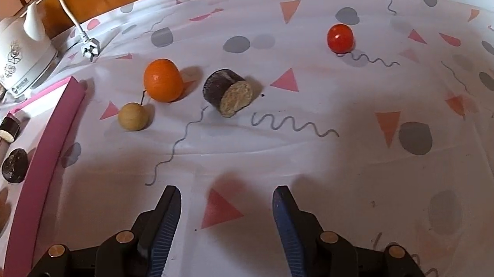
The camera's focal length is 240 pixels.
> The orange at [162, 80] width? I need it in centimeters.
3.7 centimeters
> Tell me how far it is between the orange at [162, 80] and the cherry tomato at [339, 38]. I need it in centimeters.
17.4 centimeters
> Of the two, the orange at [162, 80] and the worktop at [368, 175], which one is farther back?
The orange
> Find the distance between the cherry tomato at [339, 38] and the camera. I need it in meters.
0.204 meters
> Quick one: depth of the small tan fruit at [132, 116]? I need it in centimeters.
19.8 centimeters
